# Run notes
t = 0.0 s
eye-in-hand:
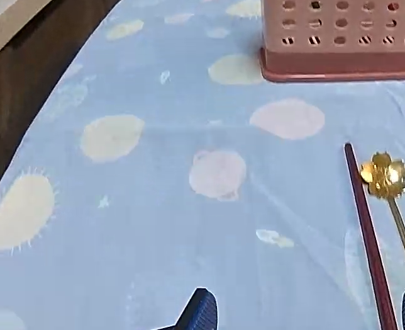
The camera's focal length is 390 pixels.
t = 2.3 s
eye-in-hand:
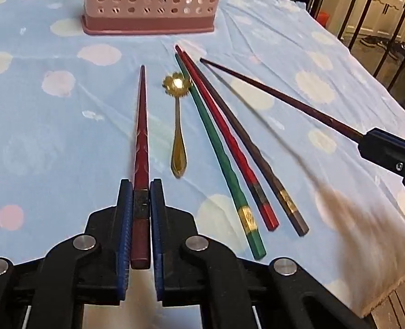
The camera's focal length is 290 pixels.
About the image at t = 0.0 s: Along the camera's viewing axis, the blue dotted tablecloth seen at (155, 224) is 20.9 centimetres out.
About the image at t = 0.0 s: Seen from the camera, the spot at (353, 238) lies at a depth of 17.8 centimetres.
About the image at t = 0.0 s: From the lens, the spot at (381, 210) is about 18.6 centimetres away.
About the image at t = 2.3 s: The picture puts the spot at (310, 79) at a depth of 36.0 centimetres.
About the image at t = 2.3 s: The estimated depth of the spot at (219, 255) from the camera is 7.5 centimetres.
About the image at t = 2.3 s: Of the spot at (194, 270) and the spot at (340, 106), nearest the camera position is the spot at (194, 270).
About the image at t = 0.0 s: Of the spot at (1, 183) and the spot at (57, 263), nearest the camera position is the spot at (57, 263).
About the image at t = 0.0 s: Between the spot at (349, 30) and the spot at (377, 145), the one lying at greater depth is the spot at (349, 30).
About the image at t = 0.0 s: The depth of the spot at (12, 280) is 20.1 centimetres.
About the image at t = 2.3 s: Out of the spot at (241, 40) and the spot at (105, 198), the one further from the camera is the spot at (241, 40).
